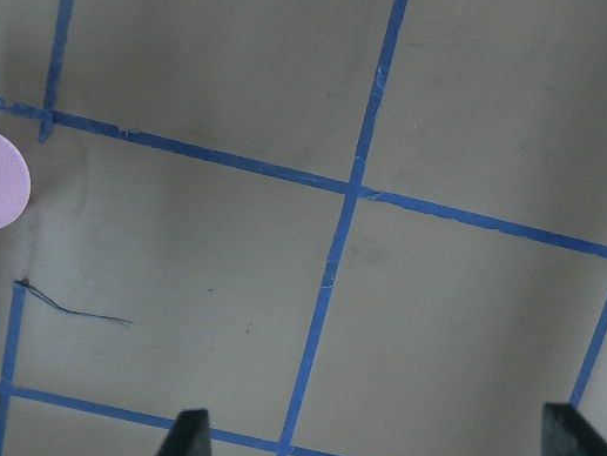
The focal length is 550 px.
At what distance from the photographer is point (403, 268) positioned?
45.2 centimetres

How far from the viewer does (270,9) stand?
0.41 metres

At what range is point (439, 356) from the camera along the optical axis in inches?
18.40

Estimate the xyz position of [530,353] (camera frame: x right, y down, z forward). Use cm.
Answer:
(19.6, 10.8, 46.4)

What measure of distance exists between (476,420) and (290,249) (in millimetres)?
225

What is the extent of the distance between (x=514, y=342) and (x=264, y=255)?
0.23m

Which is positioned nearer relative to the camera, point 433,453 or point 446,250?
point 446,250

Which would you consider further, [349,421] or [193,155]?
[349,421]

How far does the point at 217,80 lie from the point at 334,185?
0.12m

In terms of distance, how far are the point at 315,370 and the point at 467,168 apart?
0.21 metres

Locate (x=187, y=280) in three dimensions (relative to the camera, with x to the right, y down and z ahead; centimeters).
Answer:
(-9.6, 4.3, 46.0)

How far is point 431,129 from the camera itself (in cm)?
42.7

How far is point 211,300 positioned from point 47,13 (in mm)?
255

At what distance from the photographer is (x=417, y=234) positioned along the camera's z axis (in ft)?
1.46

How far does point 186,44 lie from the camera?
420mm

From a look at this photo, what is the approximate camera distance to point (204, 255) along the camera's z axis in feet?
1.49

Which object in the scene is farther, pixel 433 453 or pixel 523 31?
pixel 433 453

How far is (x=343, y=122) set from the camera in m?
0.43

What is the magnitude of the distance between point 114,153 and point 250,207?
0.377 feet

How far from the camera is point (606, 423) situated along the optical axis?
0.48 m

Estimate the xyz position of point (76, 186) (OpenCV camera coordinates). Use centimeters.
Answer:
(-18.1, -3.3, 44.7)
